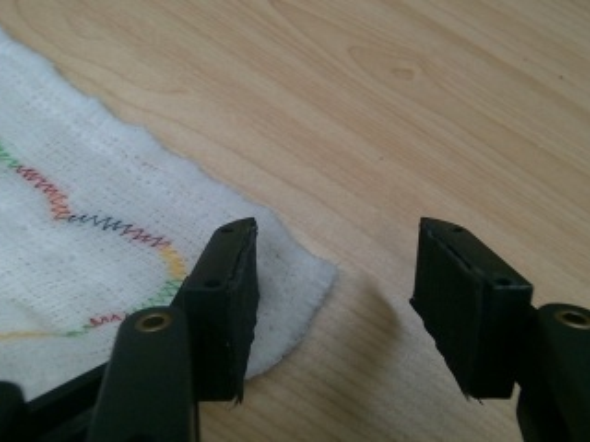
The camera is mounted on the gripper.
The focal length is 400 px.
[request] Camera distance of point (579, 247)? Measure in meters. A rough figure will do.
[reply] 0.14
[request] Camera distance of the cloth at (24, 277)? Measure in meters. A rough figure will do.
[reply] 0.10
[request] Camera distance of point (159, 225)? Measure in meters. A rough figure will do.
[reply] 0.12
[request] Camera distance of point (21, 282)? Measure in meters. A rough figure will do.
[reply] 0.10
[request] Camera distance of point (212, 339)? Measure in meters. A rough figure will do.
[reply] 0.07
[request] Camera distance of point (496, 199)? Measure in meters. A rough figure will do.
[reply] 0.14
